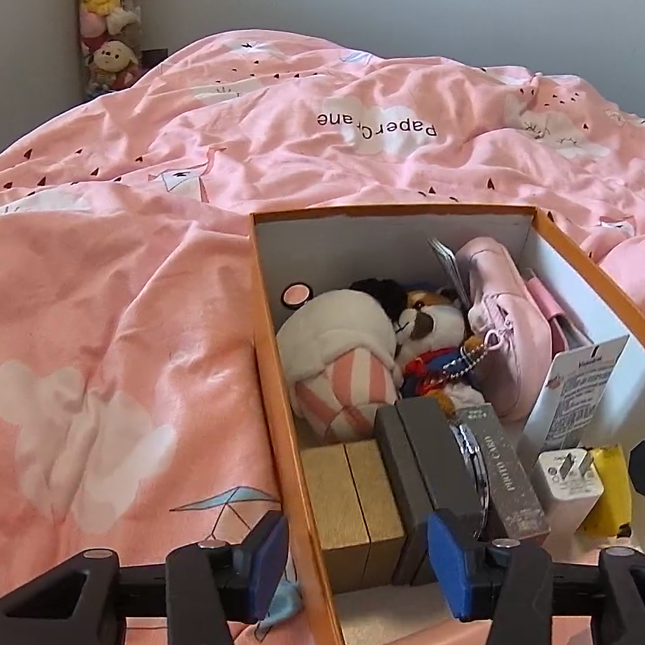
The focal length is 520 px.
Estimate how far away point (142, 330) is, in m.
0.349
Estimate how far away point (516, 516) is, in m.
0.249
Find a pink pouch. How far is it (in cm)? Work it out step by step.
Pixel: (504, 314)
Edge pixels: (475, 333), (546, 320)
Apparent span = √((546 - 475)² + (333 - 320)²) = 72 px
Real span ≈ 4.8 cm
Distance from the camera = focal length · real span / apparent span = 520 · 4.8 / 72 = 34.7 cm
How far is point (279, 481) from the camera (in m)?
0.305
